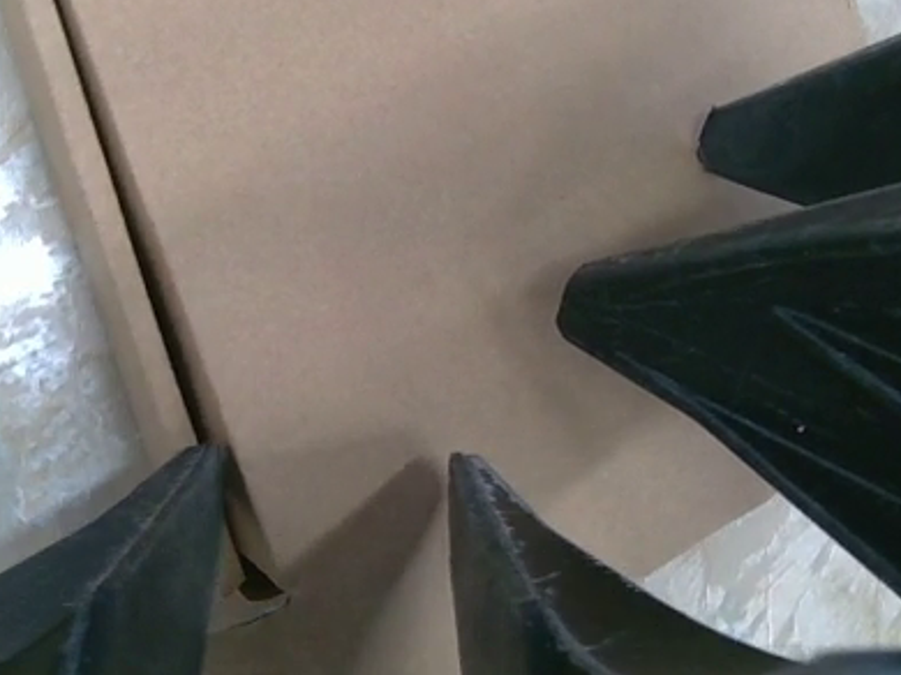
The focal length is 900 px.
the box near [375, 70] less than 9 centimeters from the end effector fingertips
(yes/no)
yes
